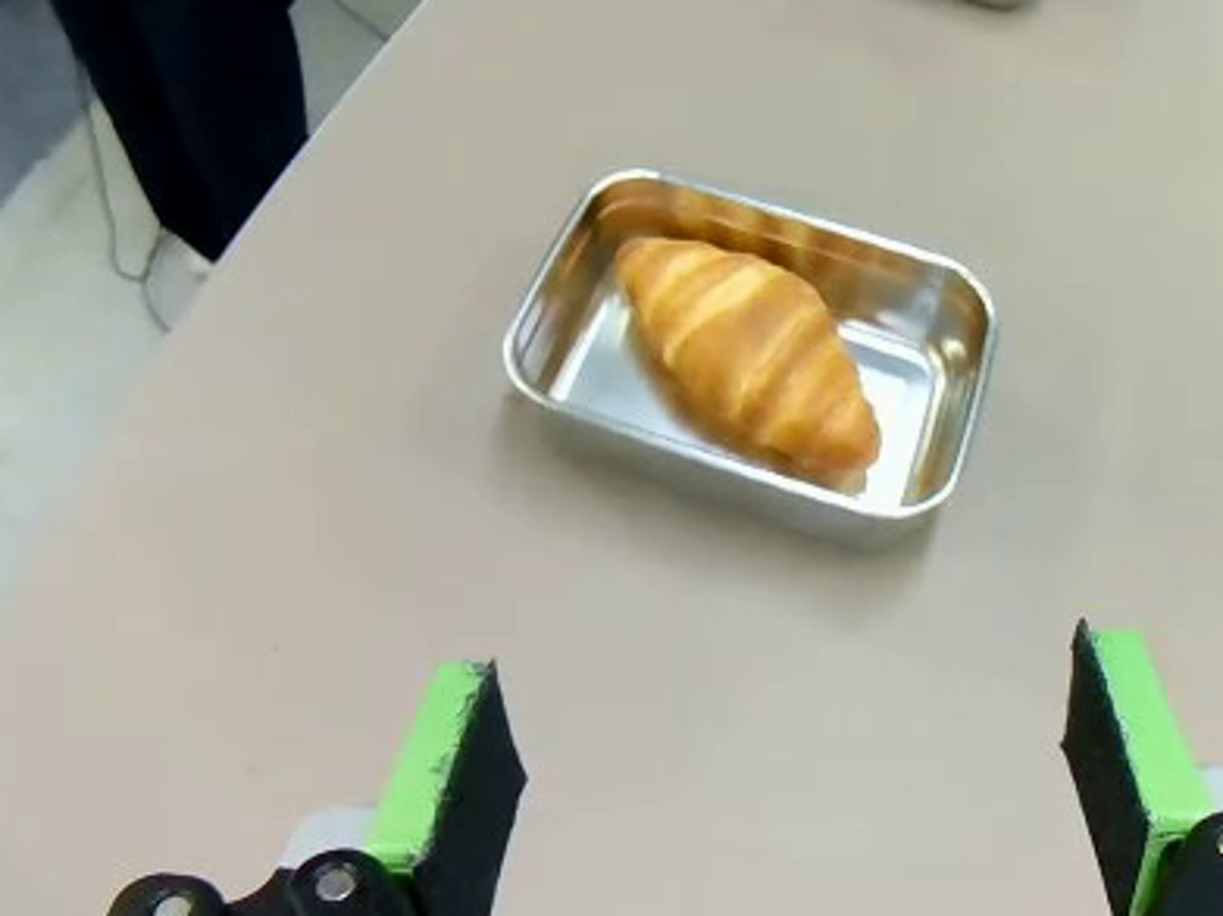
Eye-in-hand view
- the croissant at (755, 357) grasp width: 2.7 inches
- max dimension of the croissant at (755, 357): 4.9 inches
